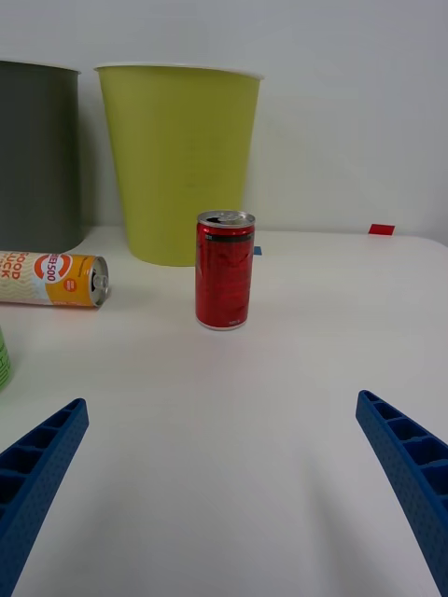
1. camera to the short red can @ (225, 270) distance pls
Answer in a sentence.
That's 0.321 metres.
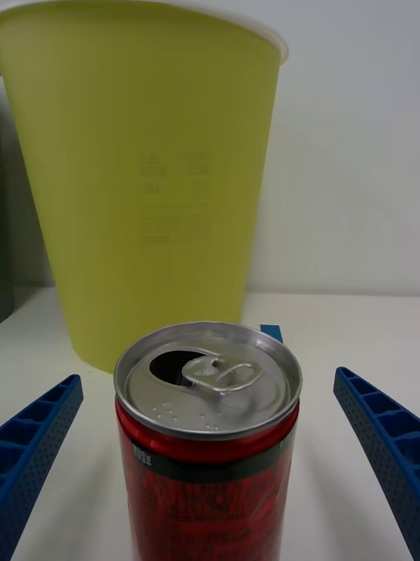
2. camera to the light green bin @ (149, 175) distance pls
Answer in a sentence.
That's 0.206 metres.
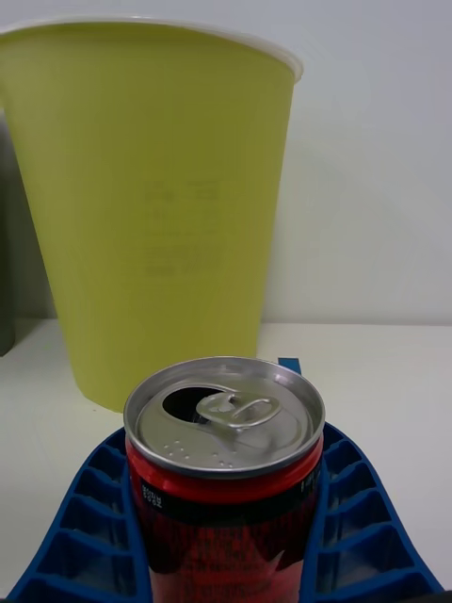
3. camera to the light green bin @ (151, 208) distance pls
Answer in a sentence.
That's 0.211 metres.
